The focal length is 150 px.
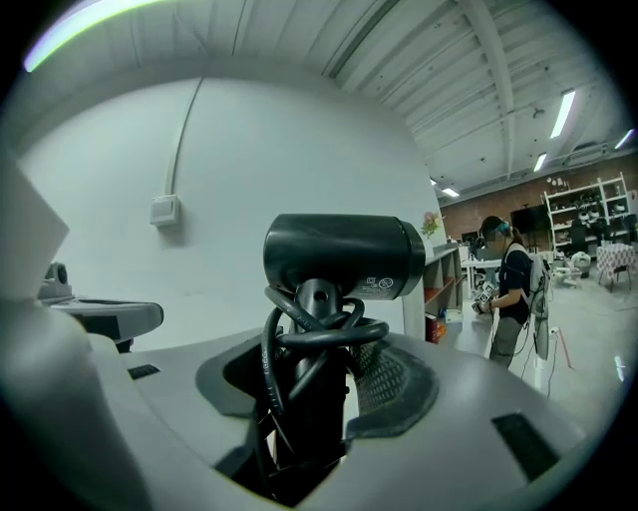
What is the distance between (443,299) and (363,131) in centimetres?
145.2

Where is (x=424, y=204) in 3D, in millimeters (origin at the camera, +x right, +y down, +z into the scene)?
(898, -414, 1089)

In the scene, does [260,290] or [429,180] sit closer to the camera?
[260,290]

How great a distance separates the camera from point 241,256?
1.490ft

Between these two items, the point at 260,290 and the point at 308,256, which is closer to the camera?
the point at 308,256

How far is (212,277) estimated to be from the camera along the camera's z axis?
1.329 feet

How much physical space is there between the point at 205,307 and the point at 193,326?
0.243 ft

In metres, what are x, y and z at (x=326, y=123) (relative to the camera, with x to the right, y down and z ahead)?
(0.048, -0.741, 0.703)

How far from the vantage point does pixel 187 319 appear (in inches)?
13.83

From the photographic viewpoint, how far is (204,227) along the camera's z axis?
1.343 feet

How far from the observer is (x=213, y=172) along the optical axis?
1.417 feet

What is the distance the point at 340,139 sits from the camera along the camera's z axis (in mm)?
729

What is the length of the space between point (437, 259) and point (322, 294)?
1011 millimetres

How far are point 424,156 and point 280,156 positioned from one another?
295.0 centimetres

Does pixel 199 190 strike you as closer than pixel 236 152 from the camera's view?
Yes

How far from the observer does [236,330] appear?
1.362 ft

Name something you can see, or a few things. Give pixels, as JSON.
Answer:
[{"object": "black cord", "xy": [321, 332]}]

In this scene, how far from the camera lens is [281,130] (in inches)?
22.47
